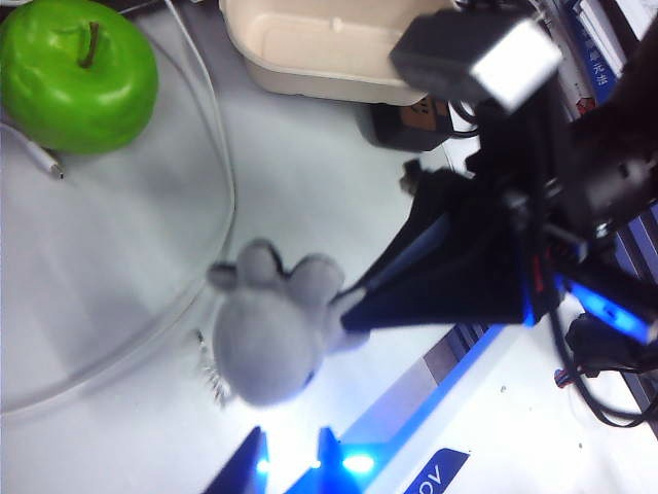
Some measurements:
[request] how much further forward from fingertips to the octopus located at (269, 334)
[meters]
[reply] 0.087
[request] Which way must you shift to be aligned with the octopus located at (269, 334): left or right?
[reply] left
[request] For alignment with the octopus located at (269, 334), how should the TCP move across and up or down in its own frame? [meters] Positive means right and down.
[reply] [-0.020, 0.046]
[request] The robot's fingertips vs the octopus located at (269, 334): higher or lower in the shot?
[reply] lower
